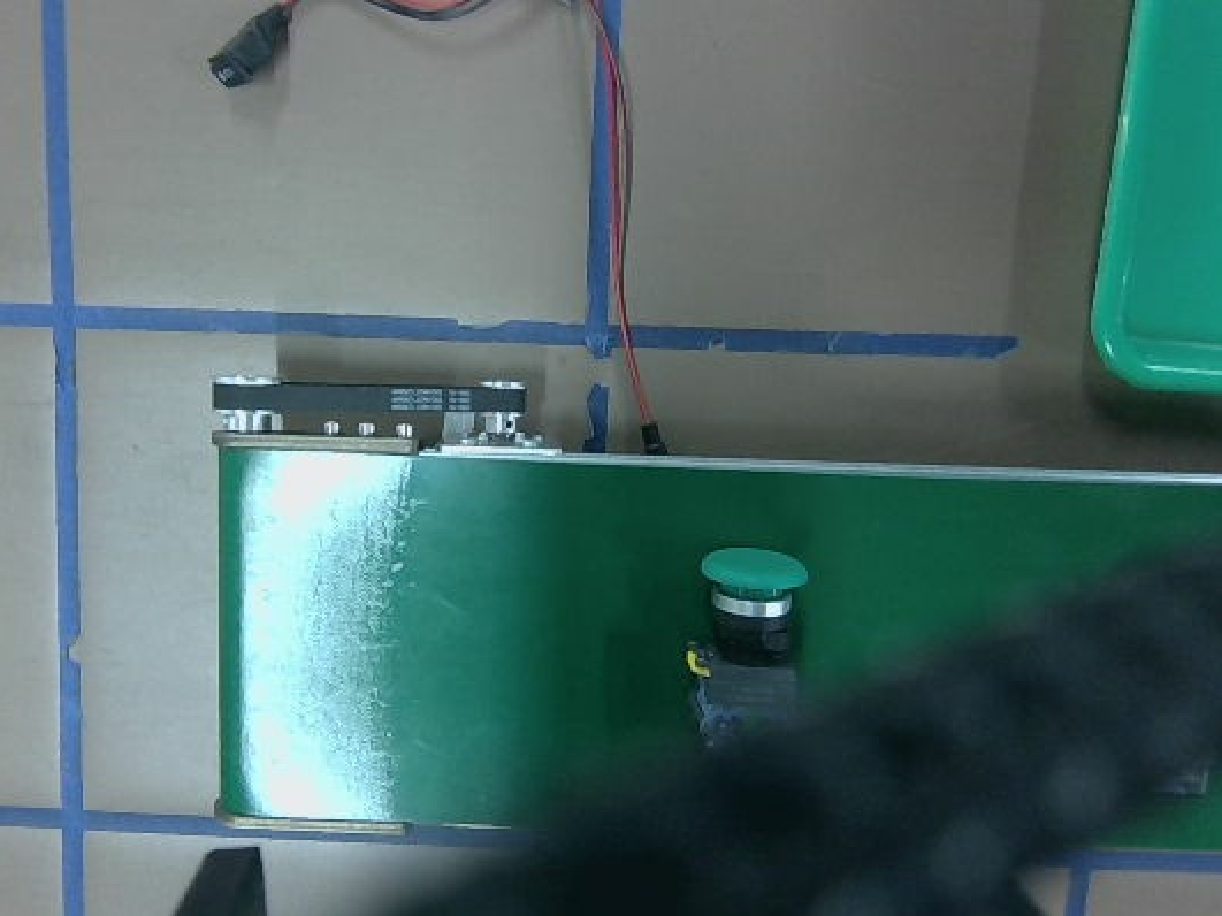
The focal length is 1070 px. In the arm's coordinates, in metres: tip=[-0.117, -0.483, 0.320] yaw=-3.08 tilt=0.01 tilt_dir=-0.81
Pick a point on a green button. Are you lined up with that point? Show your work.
Green button: at (746, 571)
Spot straight below the gripper: (581, 865)
Gap right in the image ≈ 0.076 m
Gap up in the image ≈ -0.003 m
Image right, in the arm's axes = (cos(yaw), sin(yaw)) = (cos(-3.08), sin(-3.08)) = (-0.998, -0.062)
Image up, in the arm's axes = (-sin(yaw), cos(yaw)) = (0.062, -0.998)
Move = gap right * image right + gap up * image up = 0.076 * (-0.998, -0.062) + (-0.003) * (0.062, -0.998) = (-0.076, -0.002) m
Goal = tip + move = (-0.117, -0.483) + (-0.076, -0.002) = (-0.193, -0.485) m
Distance to move = sqrt((-0.076)^2 + (-0.002)^2) = 0.076 m
Lined up (within 0.02 m)? 0.076 >= 0.02, so no
